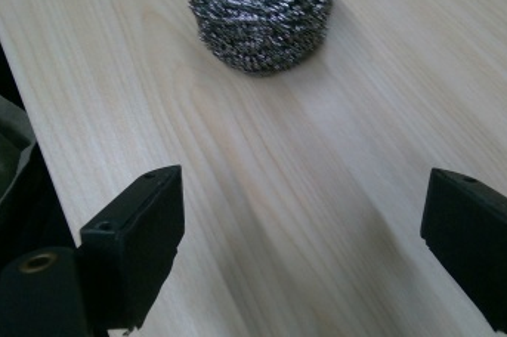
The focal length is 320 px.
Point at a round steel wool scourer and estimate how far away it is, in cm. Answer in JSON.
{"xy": [262, 19], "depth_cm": 11.1}
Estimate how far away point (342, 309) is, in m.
0.113
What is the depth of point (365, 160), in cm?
12.9
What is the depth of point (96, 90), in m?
0.146
